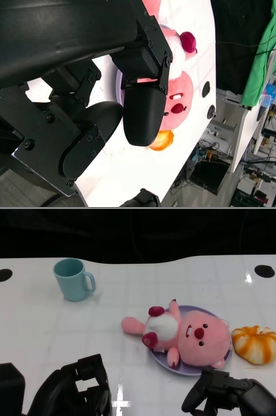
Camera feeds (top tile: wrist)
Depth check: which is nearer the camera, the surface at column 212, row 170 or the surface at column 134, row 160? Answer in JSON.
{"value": "surface at column 134, row 160"}
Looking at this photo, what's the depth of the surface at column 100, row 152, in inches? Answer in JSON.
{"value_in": 15.5}
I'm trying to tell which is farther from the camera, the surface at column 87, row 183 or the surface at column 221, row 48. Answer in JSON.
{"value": "surface at column 221, row 48"}
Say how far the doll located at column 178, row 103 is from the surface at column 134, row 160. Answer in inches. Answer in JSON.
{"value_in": 8.3}
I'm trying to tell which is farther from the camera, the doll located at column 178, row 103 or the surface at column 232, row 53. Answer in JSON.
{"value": "surface at column 232, row 53"}
